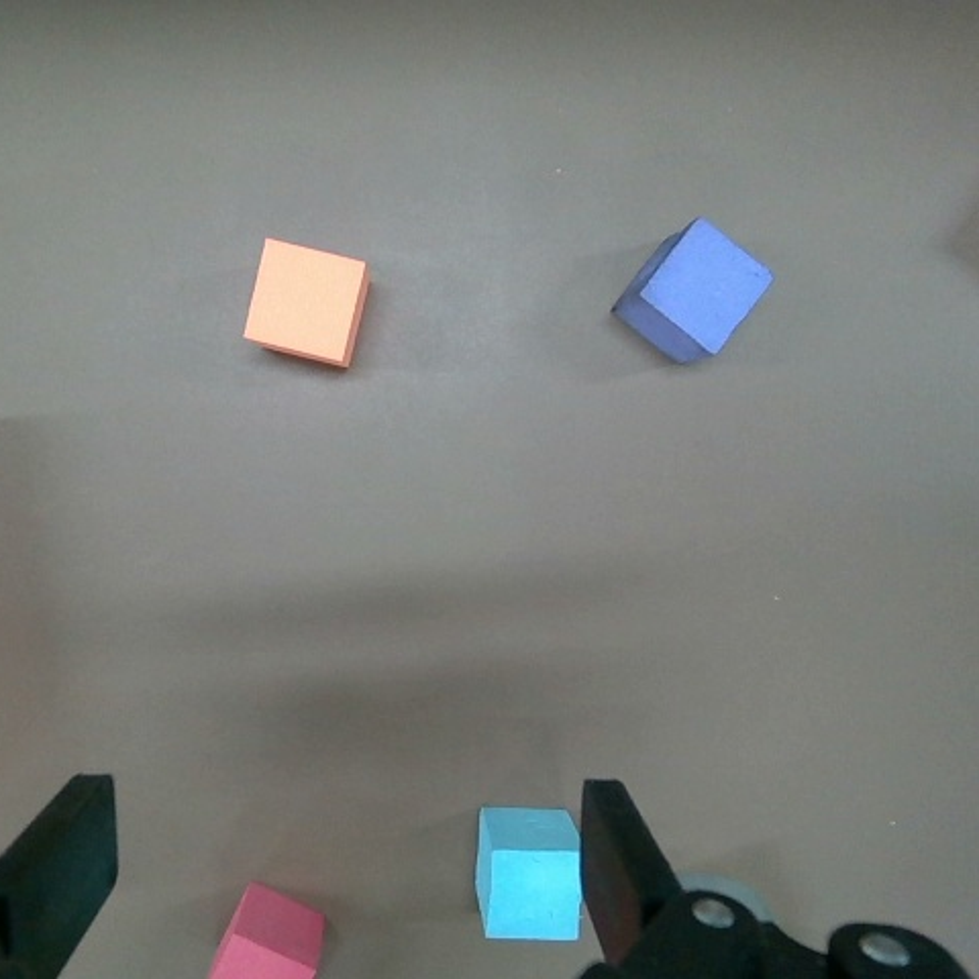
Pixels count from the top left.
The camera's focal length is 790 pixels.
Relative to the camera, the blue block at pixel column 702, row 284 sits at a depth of 17.9 in.
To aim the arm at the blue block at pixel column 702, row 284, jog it 7.2 in to the right and 6.3 in up.
